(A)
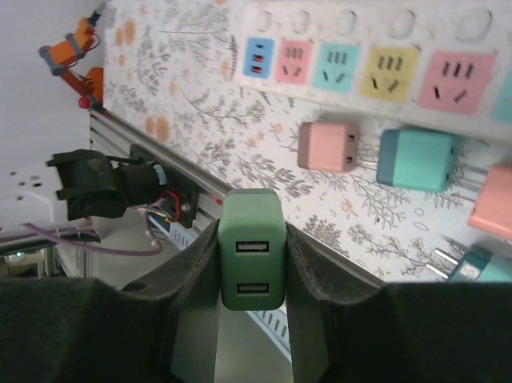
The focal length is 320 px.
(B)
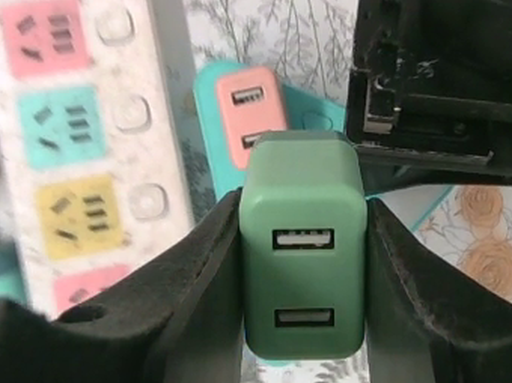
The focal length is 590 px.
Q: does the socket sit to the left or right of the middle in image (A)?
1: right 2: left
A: 1
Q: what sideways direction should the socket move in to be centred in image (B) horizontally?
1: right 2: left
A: 1
